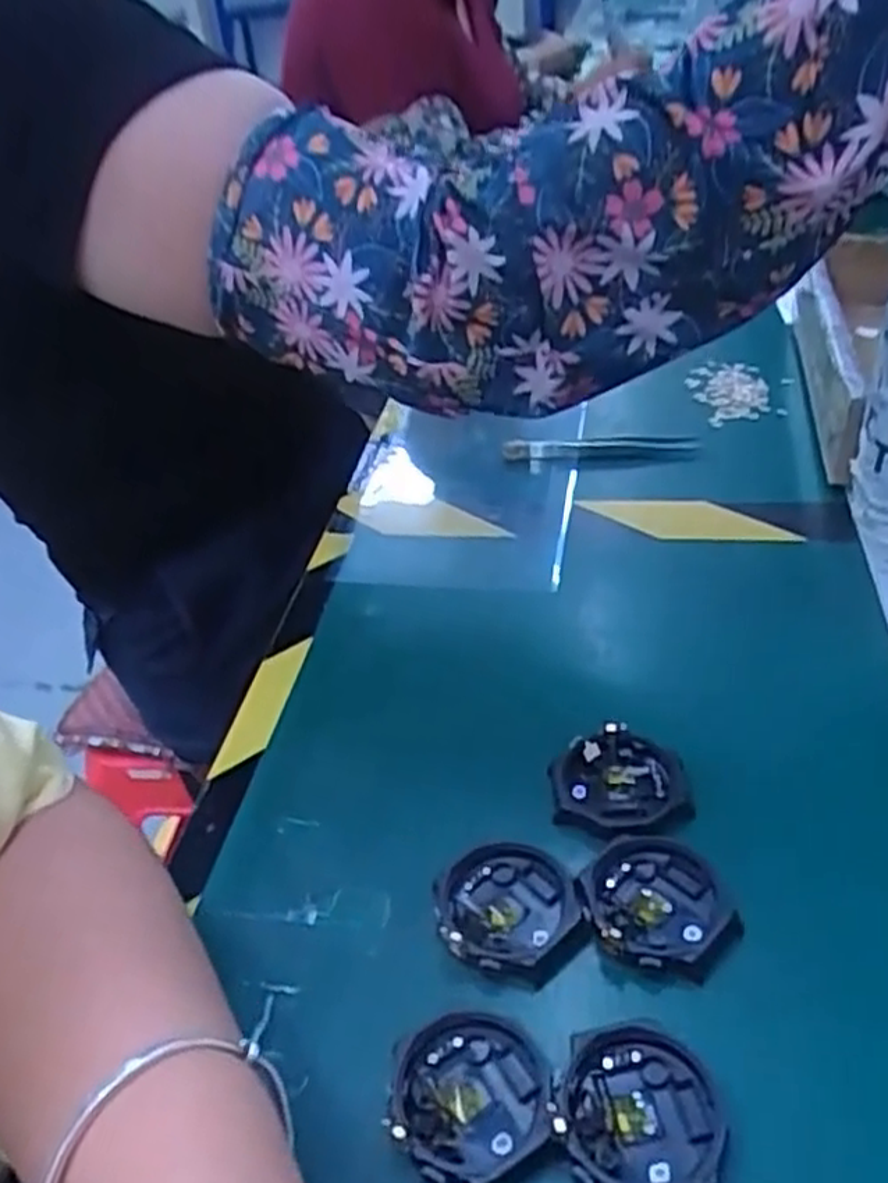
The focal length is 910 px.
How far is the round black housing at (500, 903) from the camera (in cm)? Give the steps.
Edges: (435, 911), (582, 911)
Actual size ≈ 5.4 cm
Size in pixels = 582 - 435 = 147 px
Depth = focal length × actual size / size in pixels = 910 × 5.4 / 147 = 33.4 cm
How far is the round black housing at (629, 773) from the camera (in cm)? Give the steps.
Edges: (549, 780), (688, 780)
Actual size ≈ 5.6 cm
Size in pixels = 688 - 549 = 139 px
Depth = focal length × actual size / size in pixels = 910 × 5.6 / 139 = 36.7 cm
